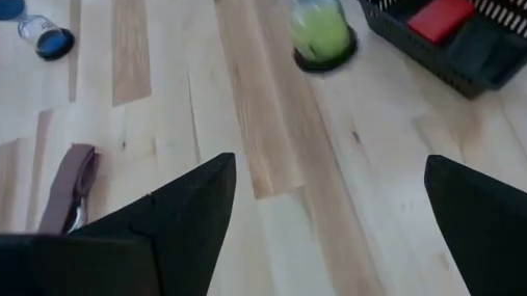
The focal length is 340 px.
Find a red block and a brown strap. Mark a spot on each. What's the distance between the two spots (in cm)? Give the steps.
Red block: at (446, 14), depth ≈ 33.2 cm
Brown strap: at (78, 166), depth ≈ 31.1 cm
Gap across the image ≈ 38.0 cm
Depth gap = 33.2 - 31.1 = 2.1 cm
Total distance = √(gap across the image² + depth gap²) = √(38.0² + 2.1²) = 38.1 cm
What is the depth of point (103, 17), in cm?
43.5
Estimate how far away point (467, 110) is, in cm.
30.4
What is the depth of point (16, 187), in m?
0.338
